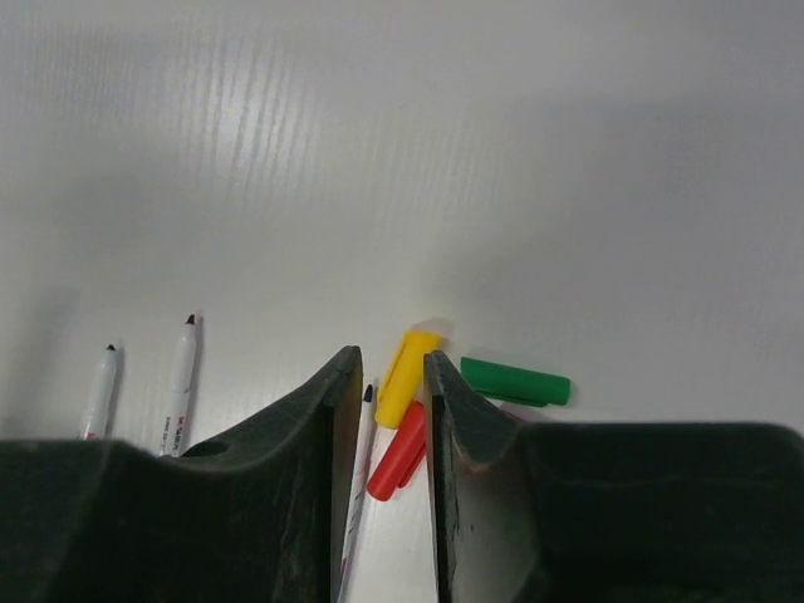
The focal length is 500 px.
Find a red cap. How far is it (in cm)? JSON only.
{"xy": [406, 451], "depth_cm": 19.4}
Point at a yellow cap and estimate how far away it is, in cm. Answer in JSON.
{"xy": [400, 383], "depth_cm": 19.4}
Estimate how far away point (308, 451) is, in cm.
7.8
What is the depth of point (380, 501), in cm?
20.3
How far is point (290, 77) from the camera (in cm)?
20.3
